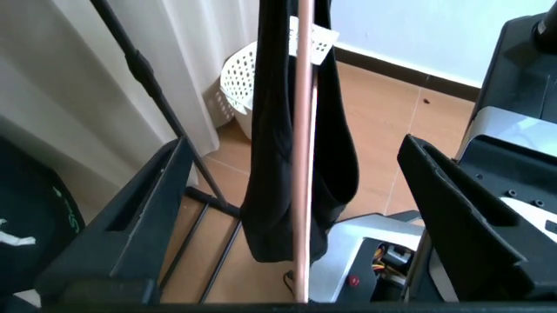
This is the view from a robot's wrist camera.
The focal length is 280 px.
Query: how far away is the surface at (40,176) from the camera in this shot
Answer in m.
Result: about 0.504 m
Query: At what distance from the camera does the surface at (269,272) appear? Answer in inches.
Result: about 42.2 in
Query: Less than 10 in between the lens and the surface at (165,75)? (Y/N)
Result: N
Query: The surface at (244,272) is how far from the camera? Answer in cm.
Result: about 108.1 cm
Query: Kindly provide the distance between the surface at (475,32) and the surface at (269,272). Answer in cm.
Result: about 124.7 cm
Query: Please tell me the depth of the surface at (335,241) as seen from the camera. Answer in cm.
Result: about 89.0 cm
